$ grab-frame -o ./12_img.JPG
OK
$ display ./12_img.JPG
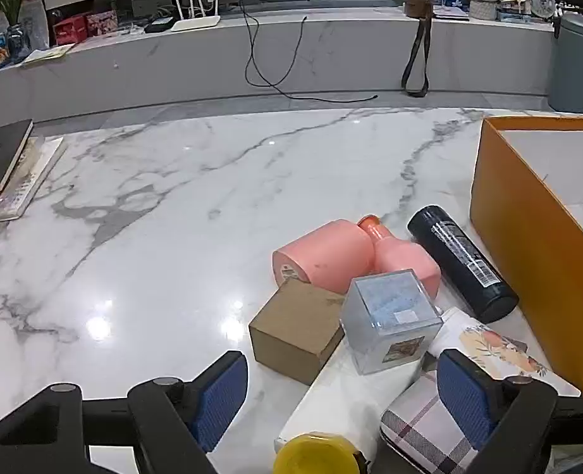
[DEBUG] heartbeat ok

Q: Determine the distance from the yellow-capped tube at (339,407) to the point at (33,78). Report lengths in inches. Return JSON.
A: {"estimate_in": 84.6}
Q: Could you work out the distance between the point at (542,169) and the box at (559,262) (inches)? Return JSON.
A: {"estimate_in": 7.4}
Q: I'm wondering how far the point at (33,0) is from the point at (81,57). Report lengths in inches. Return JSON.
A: {"estimate_in": 20.4}
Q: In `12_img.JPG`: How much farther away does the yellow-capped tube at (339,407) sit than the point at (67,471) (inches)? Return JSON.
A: {"estimate_in": 8.9}
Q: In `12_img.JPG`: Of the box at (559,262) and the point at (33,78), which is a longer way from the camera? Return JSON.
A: {"estimate": "point at (33,78)"}
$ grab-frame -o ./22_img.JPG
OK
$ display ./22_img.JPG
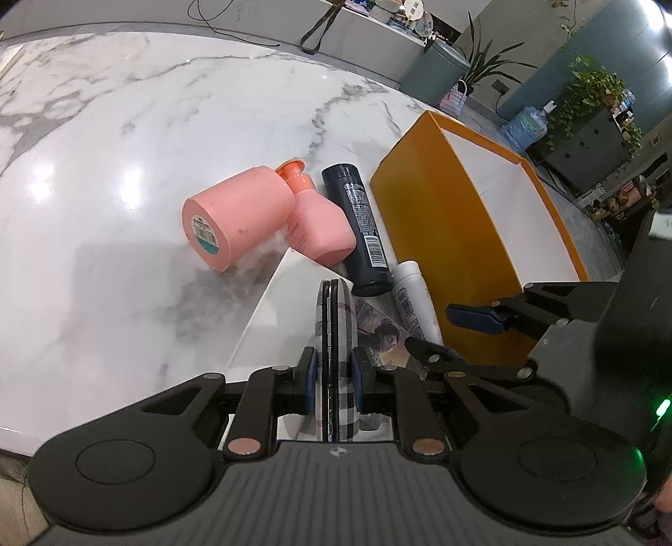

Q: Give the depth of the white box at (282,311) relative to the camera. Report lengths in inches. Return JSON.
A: {"estimate_in": 8.2}
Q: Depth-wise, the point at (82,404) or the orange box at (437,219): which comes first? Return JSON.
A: {"estimate": "point at (82,404)"}
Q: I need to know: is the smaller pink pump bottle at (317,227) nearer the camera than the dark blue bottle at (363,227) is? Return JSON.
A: {"estimate": true}
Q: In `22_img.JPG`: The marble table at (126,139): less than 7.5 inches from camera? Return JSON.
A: {"estimate": false}
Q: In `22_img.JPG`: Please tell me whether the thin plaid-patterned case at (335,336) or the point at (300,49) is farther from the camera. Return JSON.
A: {"estimate": "point at (300,49)"}
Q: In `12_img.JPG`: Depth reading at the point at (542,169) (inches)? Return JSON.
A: {"estimate_in": 17.7}
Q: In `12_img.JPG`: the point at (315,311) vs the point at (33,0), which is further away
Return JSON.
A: {"estimate": "point at (33,0)"}
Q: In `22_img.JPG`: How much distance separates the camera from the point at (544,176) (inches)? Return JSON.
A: {"estimate_in": 93.2}
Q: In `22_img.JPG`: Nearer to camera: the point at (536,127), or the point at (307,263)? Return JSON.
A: {"estimate": "point at (307,263)"}
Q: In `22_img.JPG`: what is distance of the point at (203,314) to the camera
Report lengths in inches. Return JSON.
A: {"estimate_in": 8.4}
